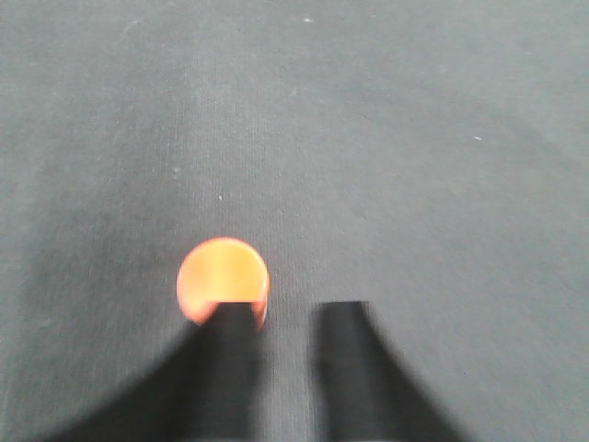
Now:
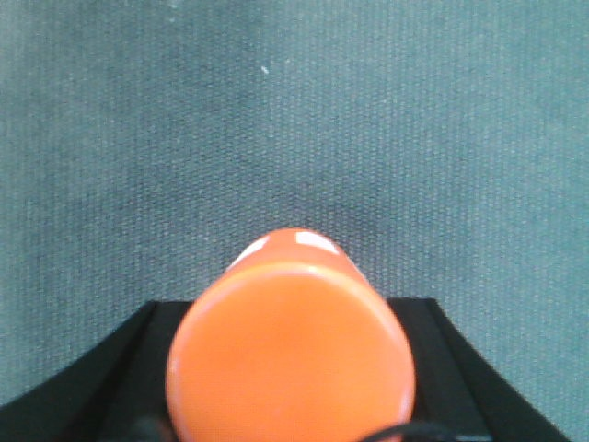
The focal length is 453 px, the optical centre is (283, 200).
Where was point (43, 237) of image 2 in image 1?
[113, 275]
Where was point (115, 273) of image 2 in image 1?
[152, 293]
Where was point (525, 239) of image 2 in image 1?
[364, 268]
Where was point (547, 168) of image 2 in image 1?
[370, 234]
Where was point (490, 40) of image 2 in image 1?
[339, 179]
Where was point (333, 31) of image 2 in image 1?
[268, 175]
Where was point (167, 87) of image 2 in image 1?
[186, 199]
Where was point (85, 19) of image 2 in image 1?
[146, 169]
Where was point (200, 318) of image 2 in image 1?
[221, 244]
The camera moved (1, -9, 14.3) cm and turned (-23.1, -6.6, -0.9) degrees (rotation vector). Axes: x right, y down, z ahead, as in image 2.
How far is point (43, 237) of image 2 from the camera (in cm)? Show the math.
Same point in image 1: (113, 275)
Lens distortion: small
Without the rotation = (113, 275) rotated by (23.1, 6.6, 0.9) degrees = (169, 88)
Disparity in y = 88 − 237 = -149 px
Pixels from centre = 88 − 200 = -112 px
Depth = (focal length × move down − pixels from centre × move ahead) ÷ disparity = (453 × (-9) − (-112) × 14.3) ÷ (-149) = (-4077 − (-1601.6)) ÷ (-149) = -2475.4 ÷ (-149) = 16.6 cm
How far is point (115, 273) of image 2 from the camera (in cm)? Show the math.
Same point in image 1: (152, 293)
Lens distortion: small
Without the rotation = (152, 293) rotated by (23.1, 6.6, 0.9) degrees = (208, 106)
Disparity in y = 106 − 273 = -167 px
Pixels from centre = 106 − 200 = -94 px
Depth = (focal length × move down − pixels from centre × move ahead) ÷ disparity = (453 × (-9) − (-94) × 14.3) ÷ (-167) = (-4077 − (-1344.2)) ÷ (-167) = -2732.8 ÷ (-167) = 16.4 cm
